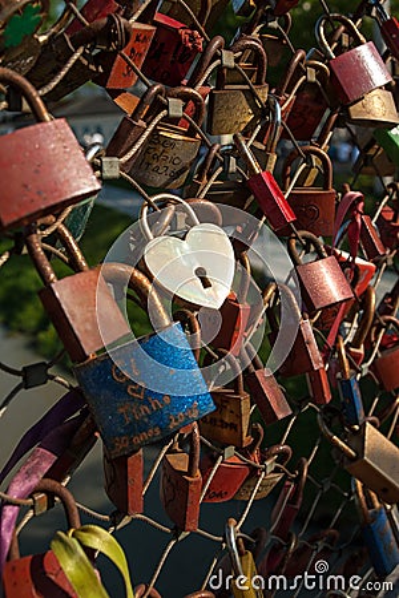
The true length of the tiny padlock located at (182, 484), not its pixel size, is 52 millimeters.
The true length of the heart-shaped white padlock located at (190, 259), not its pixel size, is 53 millimeters.
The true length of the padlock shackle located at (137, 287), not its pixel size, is 36 millimeters.
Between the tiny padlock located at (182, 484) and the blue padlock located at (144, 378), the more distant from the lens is the tiny padlock.
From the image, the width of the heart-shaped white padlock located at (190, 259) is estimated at 35 millimeters.
